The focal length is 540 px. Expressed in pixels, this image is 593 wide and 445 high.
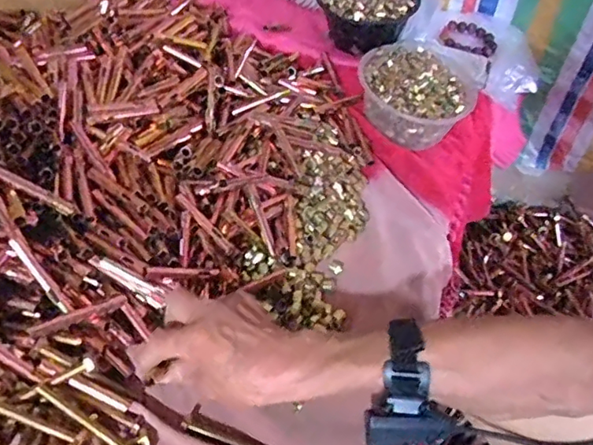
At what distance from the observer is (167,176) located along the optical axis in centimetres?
61.6

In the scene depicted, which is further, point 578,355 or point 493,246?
point 493,246

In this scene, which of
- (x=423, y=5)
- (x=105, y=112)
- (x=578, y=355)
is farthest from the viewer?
(x=423, y=5)

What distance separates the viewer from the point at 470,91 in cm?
77.9

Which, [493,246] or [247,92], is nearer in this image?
[247,92]

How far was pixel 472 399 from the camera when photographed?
1.385ft

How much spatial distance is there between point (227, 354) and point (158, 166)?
0.288m

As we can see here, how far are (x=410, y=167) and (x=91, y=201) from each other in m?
0.391

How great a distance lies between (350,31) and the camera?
2.793 ft

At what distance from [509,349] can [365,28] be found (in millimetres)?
593

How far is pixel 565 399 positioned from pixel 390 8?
658 mm

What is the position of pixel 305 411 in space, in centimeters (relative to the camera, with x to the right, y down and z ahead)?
(0.9, 16.9, 49.2)

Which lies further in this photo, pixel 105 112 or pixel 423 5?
pixel 423 5

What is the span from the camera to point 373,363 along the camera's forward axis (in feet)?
1.410

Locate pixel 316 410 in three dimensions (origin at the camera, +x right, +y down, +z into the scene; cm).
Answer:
(1.8, 16.7, 49.0)

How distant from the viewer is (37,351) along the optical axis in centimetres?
48.5

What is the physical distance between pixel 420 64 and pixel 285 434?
50.7 centimetres

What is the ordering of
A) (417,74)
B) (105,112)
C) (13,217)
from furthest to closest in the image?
(417,74) > (105,112) > (13,217)

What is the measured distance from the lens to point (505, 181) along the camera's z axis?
4.032 ft

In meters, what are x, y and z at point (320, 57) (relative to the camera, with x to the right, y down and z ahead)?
(0.039, -0.264, 0.860)

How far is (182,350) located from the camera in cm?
44.7

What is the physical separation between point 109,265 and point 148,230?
51 mm

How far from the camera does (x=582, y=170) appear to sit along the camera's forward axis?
110.2 centimetres
